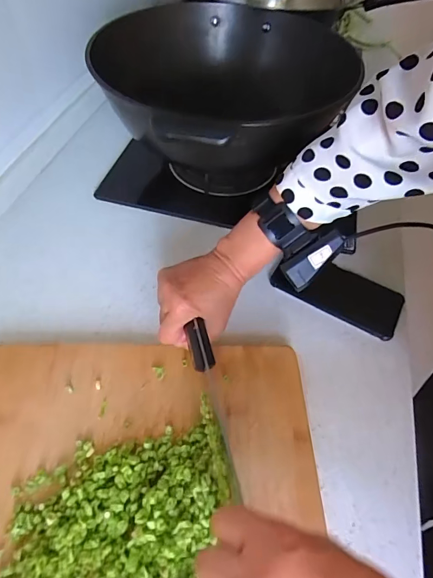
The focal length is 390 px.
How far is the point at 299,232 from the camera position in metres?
0.400

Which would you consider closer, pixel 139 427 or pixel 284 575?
pixel 284 575

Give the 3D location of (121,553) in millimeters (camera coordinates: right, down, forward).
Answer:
(-76, 209, 338)

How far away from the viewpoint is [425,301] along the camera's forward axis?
1.962 feet

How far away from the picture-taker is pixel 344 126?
0.340 metres

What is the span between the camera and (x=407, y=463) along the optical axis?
41.5 centimetres

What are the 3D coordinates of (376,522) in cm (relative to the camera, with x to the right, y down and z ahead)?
(14.8, 21.3, 38.7)

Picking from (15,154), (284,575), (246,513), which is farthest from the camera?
(15,154)

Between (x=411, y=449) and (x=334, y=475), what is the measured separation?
8.7cm

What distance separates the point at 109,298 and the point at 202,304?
0.172 metres

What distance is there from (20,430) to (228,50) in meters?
0.644

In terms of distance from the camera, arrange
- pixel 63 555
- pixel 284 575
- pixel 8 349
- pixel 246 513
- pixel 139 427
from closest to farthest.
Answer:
pixel 284 575
pixel 246 513
pixel 63 555
pixel 139 427
pixel 8 349

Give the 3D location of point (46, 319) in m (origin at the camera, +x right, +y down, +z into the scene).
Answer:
(-0.209, 0.035, 0.490)

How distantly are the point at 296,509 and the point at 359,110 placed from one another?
0.355 metres

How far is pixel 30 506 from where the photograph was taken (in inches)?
14.09

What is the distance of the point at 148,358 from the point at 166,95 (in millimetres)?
523

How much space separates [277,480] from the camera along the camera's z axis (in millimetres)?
379

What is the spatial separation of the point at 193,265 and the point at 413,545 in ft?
1.079

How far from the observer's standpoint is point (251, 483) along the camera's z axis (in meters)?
0.378

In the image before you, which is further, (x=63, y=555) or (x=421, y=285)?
(x=421, y=285)

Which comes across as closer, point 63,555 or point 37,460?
point 63,555

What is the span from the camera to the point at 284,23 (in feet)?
2.001

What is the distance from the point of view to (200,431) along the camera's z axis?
15.43 inches
